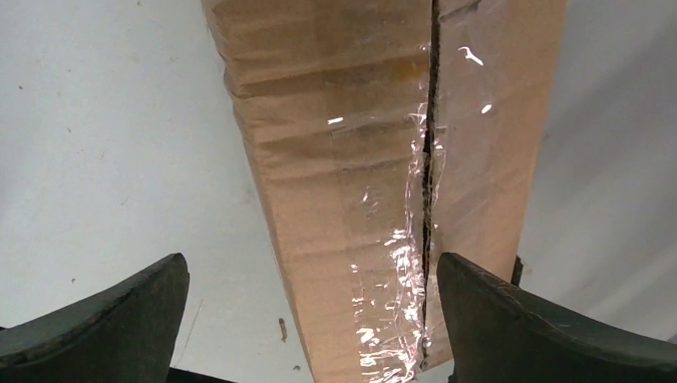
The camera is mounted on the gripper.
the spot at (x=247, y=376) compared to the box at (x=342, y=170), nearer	The box at (x=342, y=170).
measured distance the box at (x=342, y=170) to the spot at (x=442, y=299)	0.05 m.
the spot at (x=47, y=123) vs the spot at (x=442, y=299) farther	The spot at (x=47, y=123).
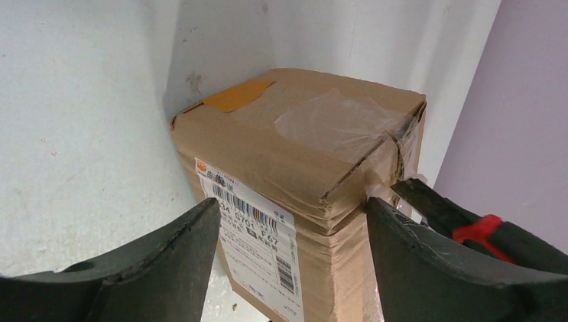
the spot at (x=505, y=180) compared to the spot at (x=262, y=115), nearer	The spot at (x=262, y=115).
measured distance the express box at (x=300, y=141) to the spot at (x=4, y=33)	0.13 m.
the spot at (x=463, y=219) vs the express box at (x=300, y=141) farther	The express box at (x=300, y=141).
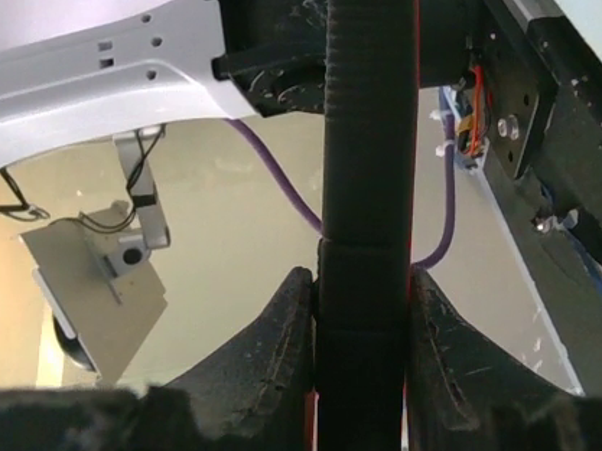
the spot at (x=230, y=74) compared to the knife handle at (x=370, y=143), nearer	The knife handle at (x=370, y=143).
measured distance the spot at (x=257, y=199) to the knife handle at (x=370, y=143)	0.96 m.
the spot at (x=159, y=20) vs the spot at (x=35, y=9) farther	The spot at (x=35, y=9).
